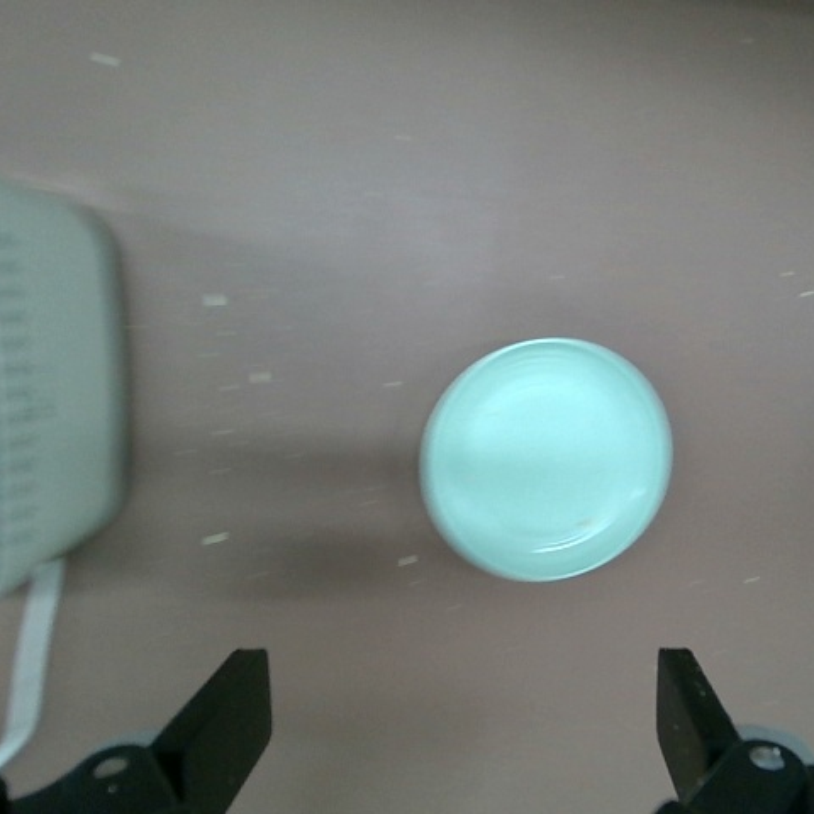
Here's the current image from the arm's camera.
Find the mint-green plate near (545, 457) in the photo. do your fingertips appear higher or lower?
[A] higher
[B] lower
[B]
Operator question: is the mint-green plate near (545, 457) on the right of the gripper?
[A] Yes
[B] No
[A]
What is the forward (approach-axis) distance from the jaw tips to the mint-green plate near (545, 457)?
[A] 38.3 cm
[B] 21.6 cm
[A]
